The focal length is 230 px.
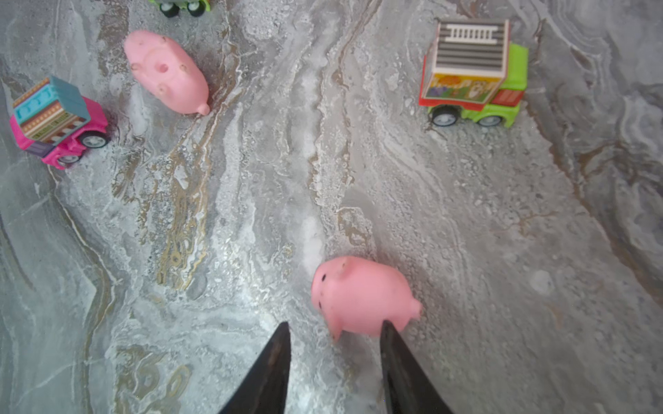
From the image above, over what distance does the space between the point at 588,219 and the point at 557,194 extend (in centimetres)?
1.7

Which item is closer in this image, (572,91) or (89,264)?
(572,91)

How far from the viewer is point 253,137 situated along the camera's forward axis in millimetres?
148

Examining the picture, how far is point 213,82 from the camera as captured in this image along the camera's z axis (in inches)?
6.24

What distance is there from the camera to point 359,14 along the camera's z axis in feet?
0.495

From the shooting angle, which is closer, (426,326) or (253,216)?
(426,326)

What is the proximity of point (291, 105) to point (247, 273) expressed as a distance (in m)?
0.099

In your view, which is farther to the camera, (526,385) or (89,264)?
(89,264)

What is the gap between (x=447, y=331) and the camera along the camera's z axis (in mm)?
115

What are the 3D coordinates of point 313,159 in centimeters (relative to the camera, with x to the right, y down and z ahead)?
(-1.1, -2.4, 13.9)

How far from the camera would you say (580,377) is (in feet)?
0.342

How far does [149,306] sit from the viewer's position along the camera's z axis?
13.9cm

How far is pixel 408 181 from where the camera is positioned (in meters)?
0.129

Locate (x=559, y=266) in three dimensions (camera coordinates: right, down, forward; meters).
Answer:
(0.110, 0.029, 0.112)

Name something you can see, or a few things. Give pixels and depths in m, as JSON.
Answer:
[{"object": "pig", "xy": [358, 293], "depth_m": 0.097}]

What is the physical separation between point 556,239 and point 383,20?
151 millimetres

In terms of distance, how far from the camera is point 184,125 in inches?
6.16

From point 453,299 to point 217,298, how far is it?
0.421 ft
